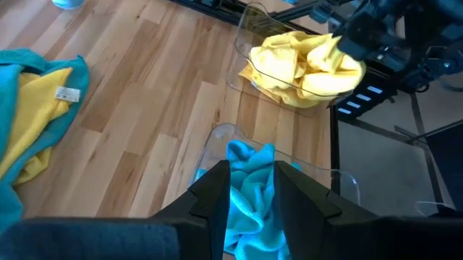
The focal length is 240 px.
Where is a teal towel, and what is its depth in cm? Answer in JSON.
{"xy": [19, 61], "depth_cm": 37.0}
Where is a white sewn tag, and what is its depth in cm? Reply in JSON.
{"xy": [66, 94], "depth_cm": 37.0}
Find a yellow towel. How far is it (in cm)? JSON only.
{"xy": [301, 71], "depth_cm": 47.6}
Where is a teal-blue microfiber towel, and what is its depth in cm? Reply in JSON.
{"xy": [255, 235], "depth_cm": 29.9}
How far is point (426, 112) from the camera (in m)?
2.095
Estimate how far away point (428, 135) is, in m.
1.953
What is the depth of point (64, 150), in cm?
36.8
